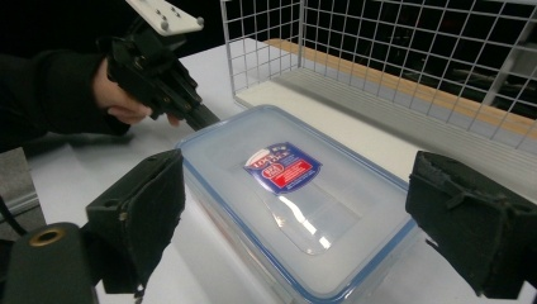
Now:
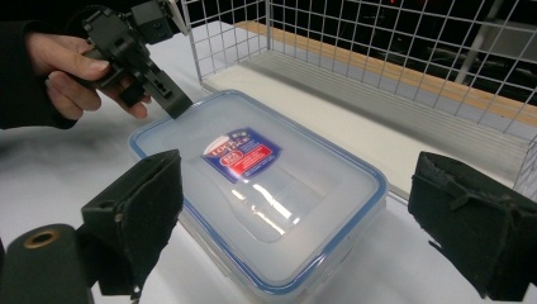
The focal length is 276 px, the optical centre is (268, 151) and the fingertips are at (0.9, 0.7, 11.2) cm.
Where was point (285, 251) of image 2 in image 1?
[328, 265]
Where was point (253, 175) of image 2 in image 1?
[295, 188]
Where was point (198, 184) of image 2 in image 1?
[240, 193]
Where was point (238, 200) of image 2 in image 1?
[281, 212]
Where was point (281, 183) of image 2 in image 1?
[321, 198]
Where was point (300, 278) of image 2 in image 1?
[344, 293]
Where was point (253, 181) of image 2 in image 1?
[295, 194]
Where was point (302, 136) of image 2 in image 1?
[339, 153]
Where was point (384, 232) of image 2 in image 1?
[423, 255]
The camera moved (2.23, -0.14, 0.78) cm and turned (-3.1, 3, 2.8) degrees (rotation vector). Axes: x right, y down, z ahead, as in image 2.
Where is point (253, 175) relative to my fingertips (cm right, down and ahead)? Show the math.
In image 1: (295, 188)
Lens distortion: small
With the camera's turn undone = (295, 188) rotated by (3.1, -3, -2.8) degrees = (282, 172)
Disparity in x = 282 - 253 = 29 px
Pixels from centre = 282 - 268 = 14 px
Depth = (focal length × move right - pixels from centre × move ahead) / disparity = (276 × 2.23 - 14 × 0.78) / 29 = (615.48 - 10.92) / 29 = 604.56 / 29 = 20.8 cm
Right of the camera = (x - centre x) × depth / focal length = (253 - 268) × 20.8 / 276 = -1.1 cm
Down from the camera = (y - centre y) × depth / focal length = (175 - 151) × 20.8 / 276 = 1.8 cm
From the fingertips = (right, down, depth) - fingertips = (-1.1, 1.8, 20.8) - (0.9, 0.7, 11.2) = (-2.0, 1.1, 9.6) cm
Between the fingers? no
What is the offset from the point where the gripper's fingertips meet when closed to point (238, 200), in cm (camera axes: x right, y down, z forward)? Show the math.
In image 1: (281, 212)
Lens distortion: small
With the camera's turn undone = (281, 212) rotated by (3.1, -3, -2.8) degrees = (269, 196)
Disparity in x = 269 - 238 = 31 px
Pixels from centre = 269 - 268 = 1 px
Depth = (focal length × move right - pixels from centre × move ahead) / disparity = (276 × 2.23 - 1 × 0.78) / 31 = (615.48 - 0.78) / 31 = 614.7 / 31 = 19.8 cm
Right of the camera = (x - centre x) × depth / focal length = (238 - 268) × 19.8 / 276 = -2.2 cm
Down from the camera = (y - centre y) × depth / focal length = (200 - 151) × 19.8 / 276 = 3.5 cm
From the fingertips = (right, down, depth) - fingertips = (-2.2, 3.5, 19.8) - (0.9, 0.7, 11.2) = (-3.1, 2.8, 8.6) cm
Between the fingers? no
